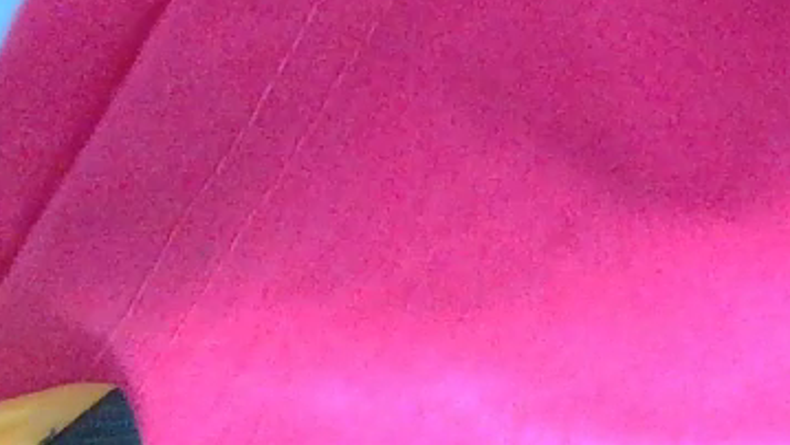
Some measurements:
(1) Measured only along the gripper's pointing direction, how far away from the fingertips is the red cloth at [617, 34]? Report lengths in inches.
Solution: Estimated 1.3 inches.
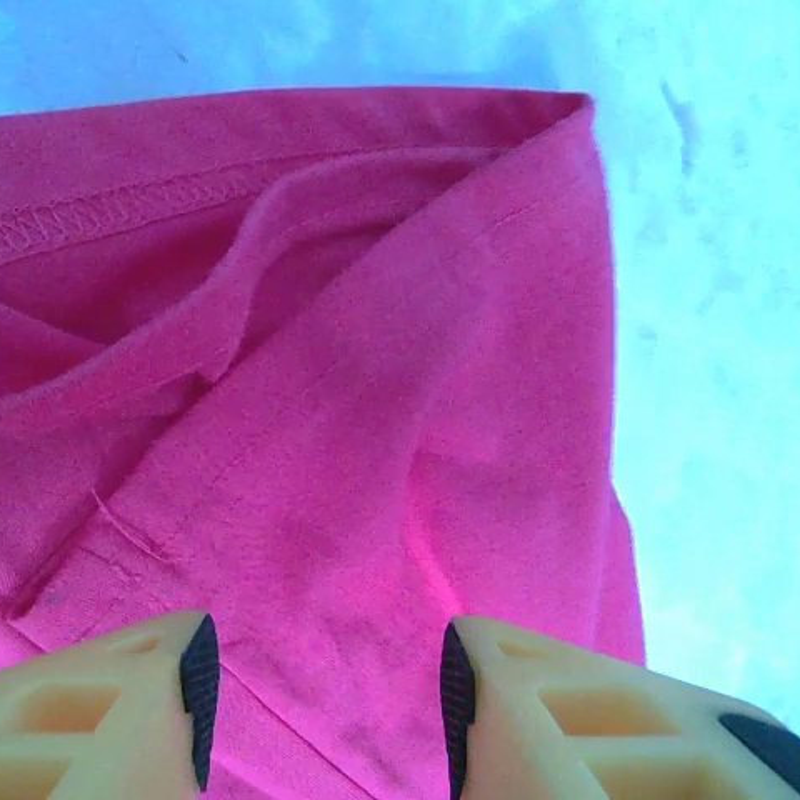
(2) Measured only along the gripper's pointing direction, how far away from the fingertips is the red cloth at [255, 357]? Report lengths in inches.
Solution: Estimated 2.0 inches.
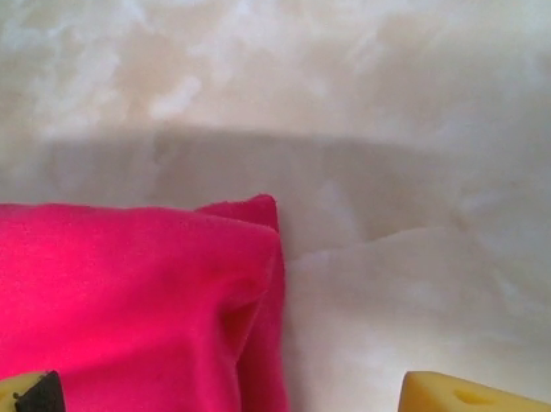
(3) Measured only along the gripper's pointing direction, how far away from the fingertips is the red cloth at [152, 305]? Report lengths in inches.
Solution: Estimated 2.1 inches.
